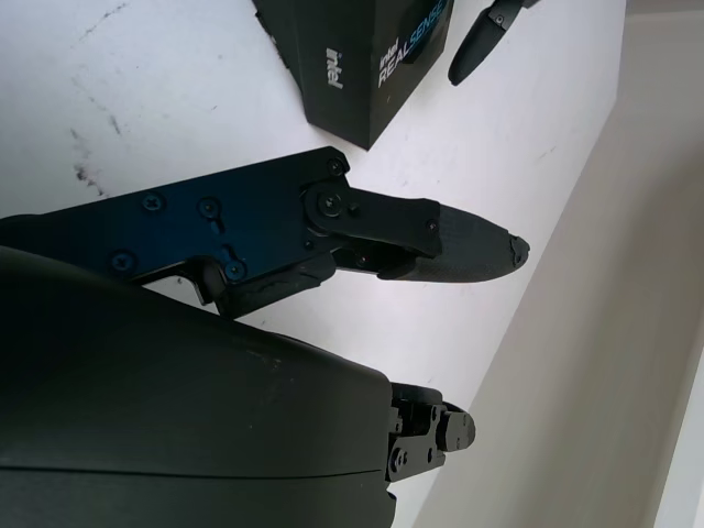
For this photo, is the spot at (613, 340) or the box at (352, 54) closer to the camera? box at (352, 54)
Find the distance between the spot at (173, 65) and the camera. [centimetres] 17.4
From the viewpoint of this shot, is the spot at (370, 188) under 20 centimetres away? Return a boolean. false
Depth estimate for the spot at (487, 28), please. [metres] 0.268
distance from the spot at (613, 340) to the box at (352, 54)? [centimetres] 91.9
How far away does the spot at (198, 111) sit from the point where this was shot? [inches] 7.4
